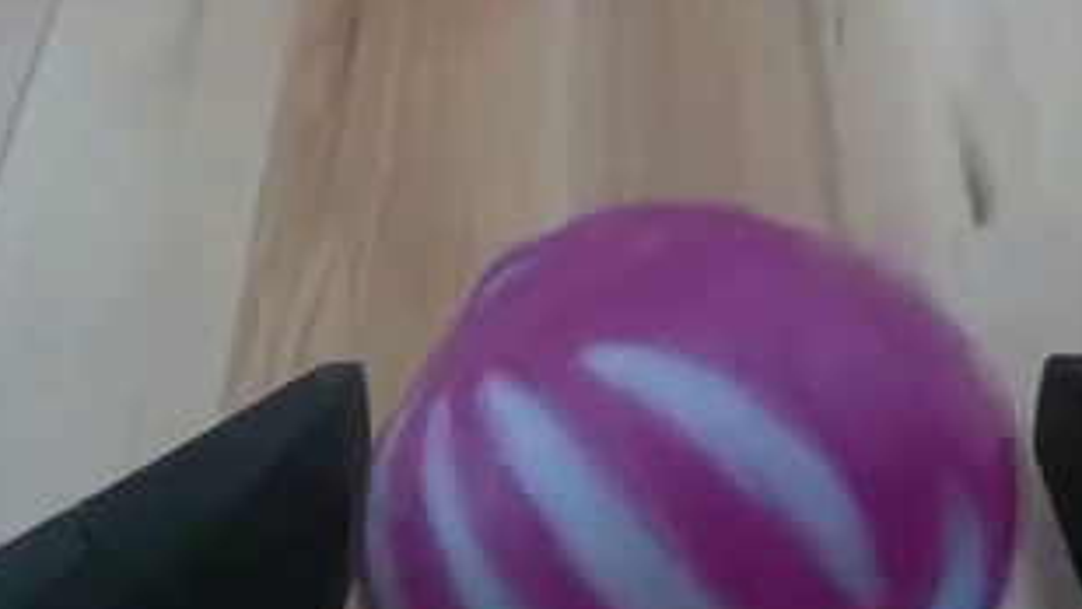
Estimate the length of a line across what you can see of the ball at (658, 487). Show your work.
Physical size ≈ 5.0 cm
Opposite edges: (404, 407), (1002, 596)
Apparent size = sqrt((1002 - 404)^2 + (596 - 407)^2) = 627 px
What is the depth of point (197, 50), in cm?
17.4
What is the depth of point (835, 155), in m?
0.14
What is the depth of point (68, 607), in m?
0.06
